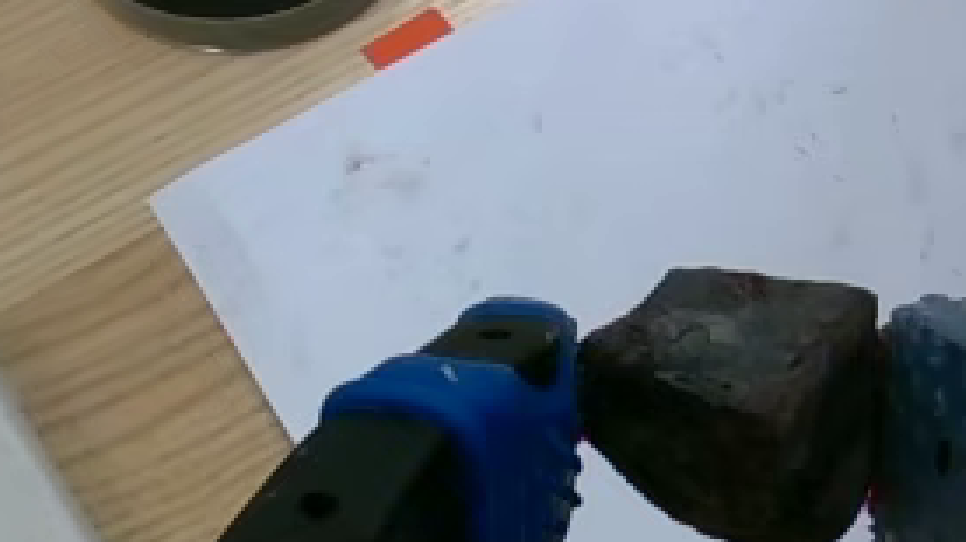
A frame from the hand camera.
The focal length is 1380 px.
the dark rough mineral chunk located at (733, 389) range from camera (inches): 5.3
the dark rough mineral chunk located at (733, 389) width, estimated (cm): 3.0
